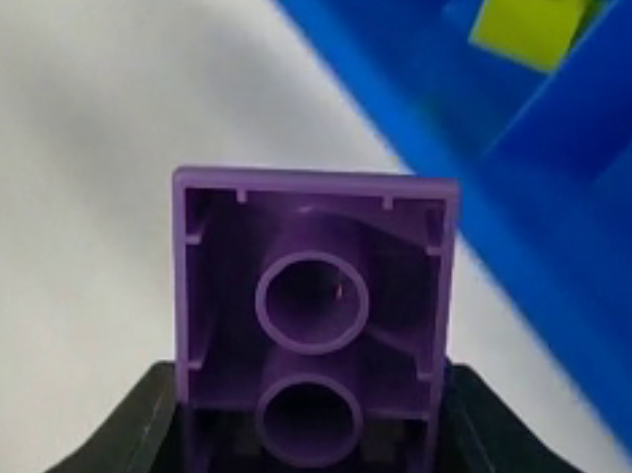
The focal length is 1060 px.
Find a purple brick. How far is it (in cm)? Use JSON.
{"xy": [307, 272], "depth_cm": 12.9}
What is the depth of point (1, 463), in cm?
51.1
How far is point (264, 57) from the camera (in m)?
0.407
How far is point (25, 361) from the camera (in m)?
0.503
